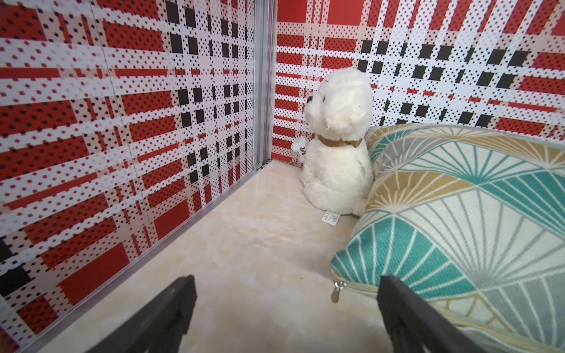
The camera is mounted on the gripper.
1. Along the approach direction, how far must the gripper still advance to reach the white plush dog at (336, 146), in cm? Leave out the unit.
25.6
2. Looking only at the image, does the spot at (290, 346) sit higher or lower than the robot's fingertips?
Lower.
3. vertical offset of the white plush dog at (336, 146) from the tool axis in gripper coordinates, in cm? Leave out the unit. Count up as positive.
-2.3
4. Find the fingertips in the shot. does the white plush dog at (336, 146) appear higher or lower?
Higher.
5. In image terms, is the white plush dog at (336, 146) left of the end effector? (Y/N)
N.
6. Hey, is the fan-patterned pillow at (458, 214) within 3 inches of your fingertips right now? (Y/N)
N.
